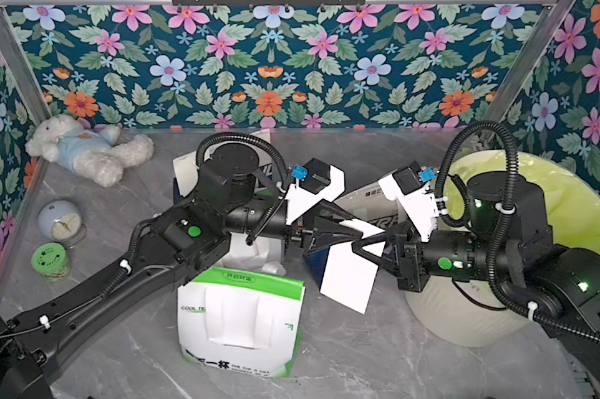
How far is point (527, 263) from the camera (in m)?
0.468
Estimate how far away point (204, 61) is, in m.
1.100
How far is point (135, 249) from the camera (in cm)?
51.1
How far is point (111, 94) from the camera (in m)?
1.169
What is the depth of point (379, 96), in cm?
118.4
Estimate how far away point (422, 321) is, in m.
0.897
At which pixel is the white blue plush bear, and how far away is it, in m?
(91, 152), 1.068 m
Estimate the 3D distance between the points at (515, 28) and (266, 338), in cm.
87.9
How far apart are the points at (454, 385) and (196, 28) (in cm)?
89.1
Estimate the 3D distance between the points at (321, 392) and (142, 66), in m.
0.812
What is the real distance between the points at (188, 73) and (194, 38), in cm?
10.3
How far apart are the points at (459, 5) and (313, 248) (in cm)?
71.2
